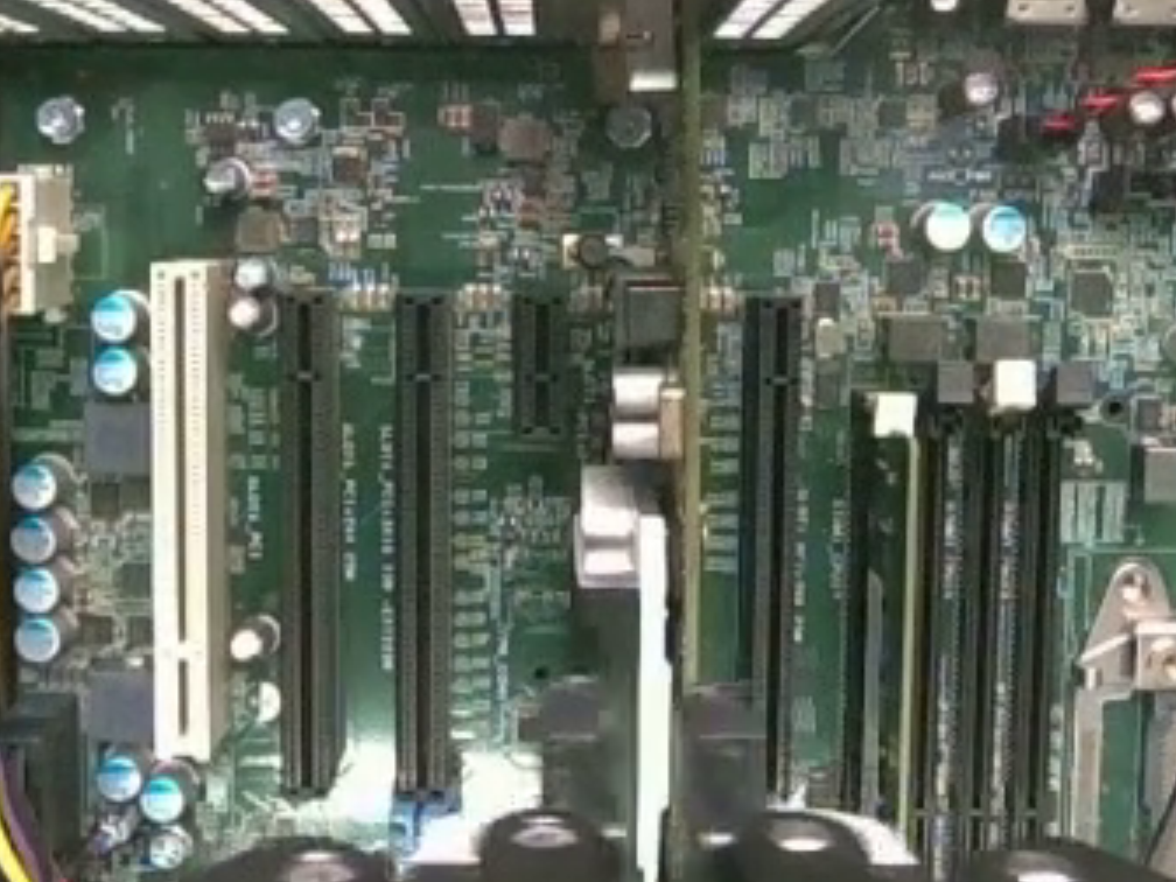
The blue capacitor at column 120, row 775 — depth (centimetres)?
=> I'd say 24.3 cm.
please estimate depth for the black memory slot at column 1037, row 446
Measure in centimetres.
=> 24.4 cm or so.
